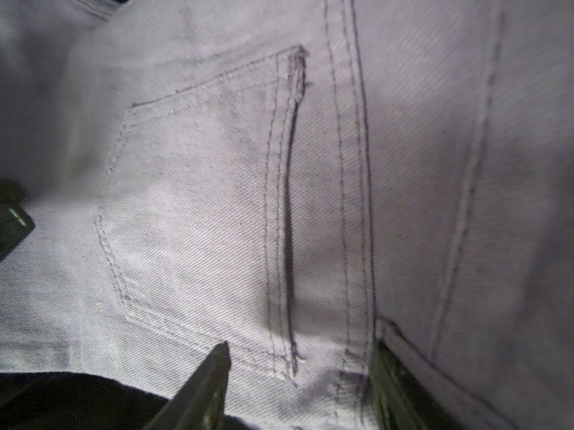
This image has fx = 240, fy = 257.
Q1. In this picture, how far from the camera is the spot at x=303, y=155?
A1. About 90 mm from the camera.

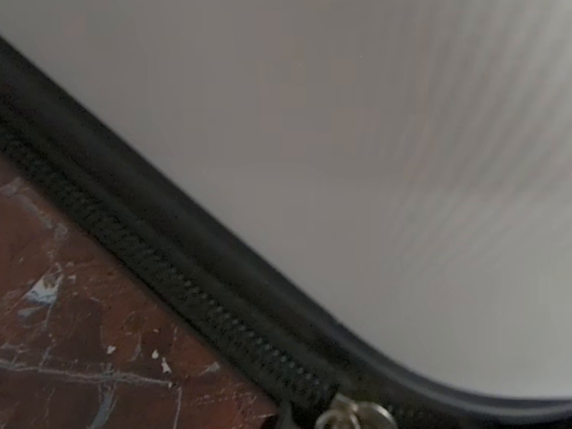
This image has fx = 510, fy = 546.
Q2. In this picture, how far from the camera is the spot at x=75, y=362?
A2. About 208 mm from the camera.

